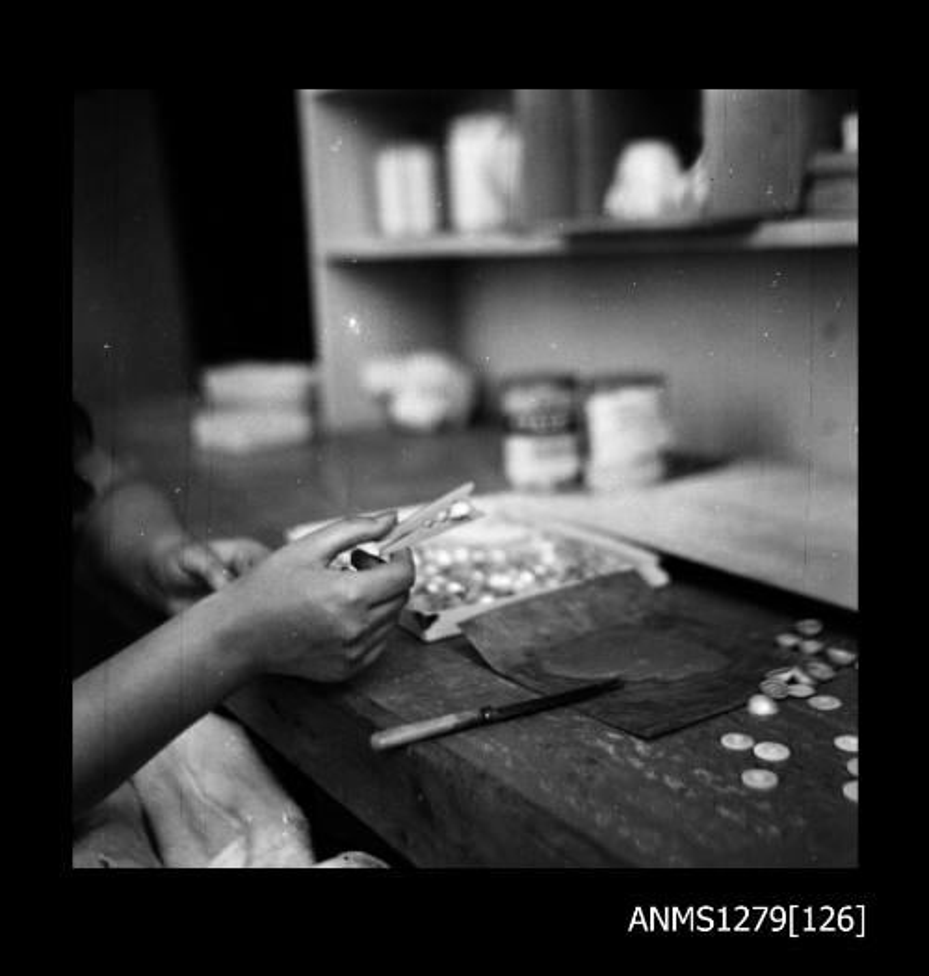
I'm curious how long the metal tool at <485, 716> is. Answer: approximately 0.19 meters
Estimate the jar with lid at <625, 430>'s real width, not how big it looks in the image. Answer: approximately 0.09 meters
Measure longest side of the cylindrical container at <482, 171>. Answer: approximately 0.14 meters
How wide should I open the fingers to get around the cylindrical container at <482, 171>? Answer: approximately 0.09 meters
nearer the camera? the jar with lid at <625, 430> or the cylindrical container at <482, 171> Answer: the jar with lid
